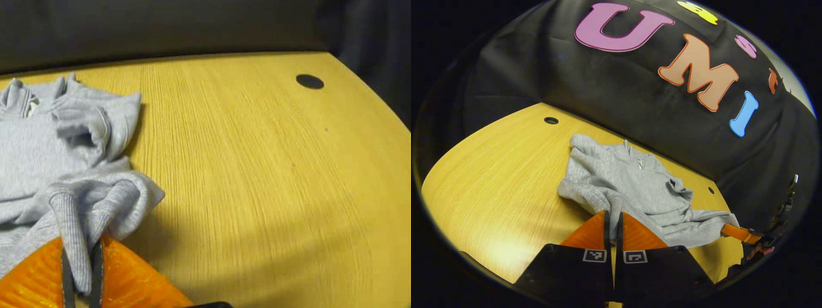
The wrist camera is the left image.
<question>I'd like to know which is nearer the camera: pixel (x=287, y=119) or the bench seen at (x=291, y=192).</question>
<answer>The bench seen at (x=291, y=192), I think.</answer>
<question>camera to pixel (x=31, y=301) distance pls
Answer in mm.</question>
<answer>Maybe 71 mm.</answer>
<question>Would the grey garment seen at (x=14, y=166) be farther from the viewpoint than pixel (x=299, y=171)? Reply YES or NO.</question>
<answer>NO</answer>
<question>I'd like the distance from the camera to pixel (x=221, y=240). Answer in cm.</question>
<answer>I'd estimate 26.0 cm.</answer>
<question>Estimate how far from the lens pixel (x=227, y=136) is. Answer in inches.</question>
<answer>Somewhere near 14.5 in.</answer>
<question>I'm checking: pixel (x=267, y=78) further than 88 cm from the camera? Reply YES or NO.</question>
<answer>NO</answer>
